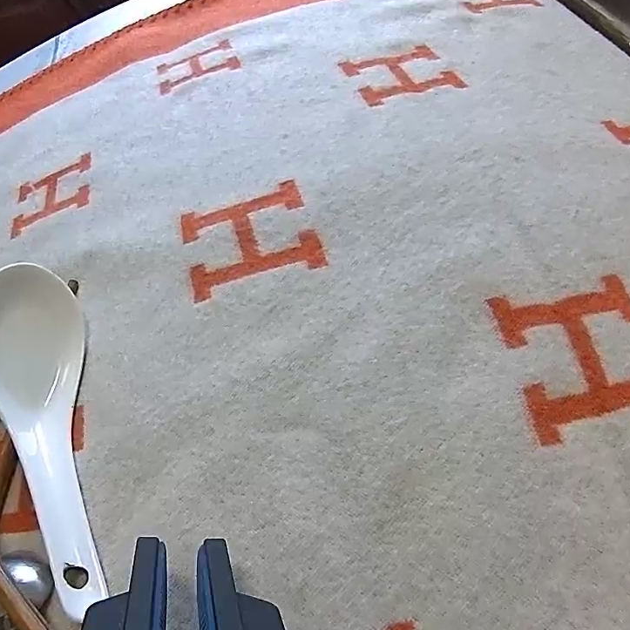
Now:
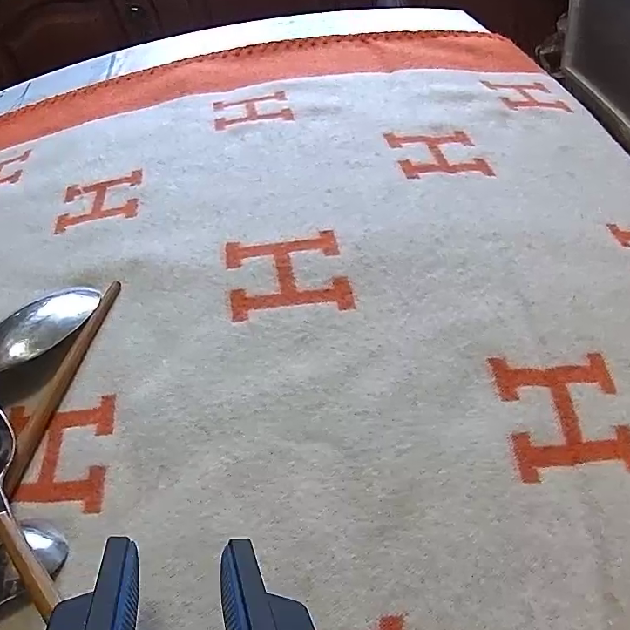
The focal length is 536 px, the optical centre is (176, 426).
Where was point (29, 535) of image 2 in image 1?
[14, 569]
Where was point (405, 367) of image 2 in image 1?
[390, 325]
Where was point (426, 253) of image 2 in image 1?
[400, 186]
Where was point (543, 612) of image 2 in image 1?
[576, 600]
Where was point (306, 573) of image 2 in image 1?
[298, 583]
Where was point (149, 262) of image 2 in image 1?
[103, 252]
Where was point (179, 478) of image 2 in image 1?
[154, 490]
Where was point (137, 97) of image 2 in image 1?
[81, 76]
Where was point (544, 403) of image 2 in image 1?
[557, 343]
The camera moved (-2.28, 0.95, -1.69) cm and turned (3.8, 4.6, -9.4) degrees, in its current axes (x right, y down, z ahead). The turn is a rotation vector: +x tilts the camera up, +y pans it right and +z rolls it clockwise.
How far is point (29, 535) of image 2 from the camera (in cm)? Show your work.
In image 1: (14, 569)
Lens distortion: too large to triangulate
Estimated depth ≈ 16.6 cm
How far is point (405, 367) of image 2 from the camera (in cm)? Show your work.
In image 1: (390, 325)
Lens distortion: too large to triangulate
Estimated depth ≈ 16.1 cm
